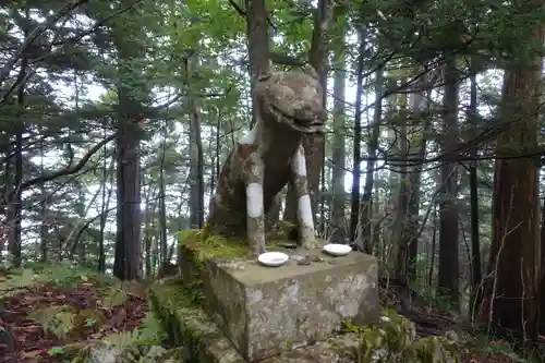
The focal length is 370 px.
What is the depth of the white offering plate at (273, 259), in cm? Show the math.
Edge pixels: (257, 259), (289, 259)
Actual span ≈ 16.9 cm
Span in the image = 289 - 257 = 32 px
Depth = focal length · actual span / span in the image = 370 · 16.9 / 32 = 195.4 cm
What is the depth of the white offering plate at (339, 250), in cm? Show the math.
Edge pixels: (322, 248), (351, 250)
Actual span ≈ 16.9 cm
Span in the image = √((351 - 322)² + (250 - 248)²) = 29 px
Depth = focal length · actual span / span in the image = 370 · 16.9 / 29 = 215.6 cm
